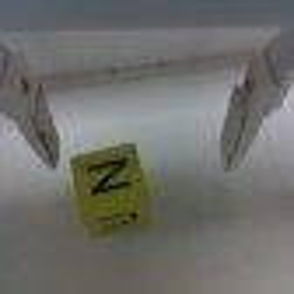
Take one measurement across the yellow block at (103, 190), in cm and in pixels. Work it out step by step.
Actual size ~ 3.2 cm
Endpoints: (79, 197), (144, 181)
Size in the image = sqrt((144 - 79)**2 + (197 - 181)**2) = 67 px
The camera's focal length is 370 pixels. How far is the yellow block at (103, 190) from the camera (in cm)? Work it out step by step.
Depth = focal length * actual size / size in the image = 370 * 3.2 / 67 = 17.7 cm
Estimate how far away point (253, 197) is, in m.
0.211
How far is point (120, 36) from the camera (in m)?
0.233
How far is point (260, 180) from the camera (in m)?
0.216
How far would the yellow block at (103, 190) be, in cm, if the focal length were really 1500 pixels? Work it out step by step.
Depth = focal length * actual size / size in the image = 1500 * 3.2 / 67 = 71.6 cm
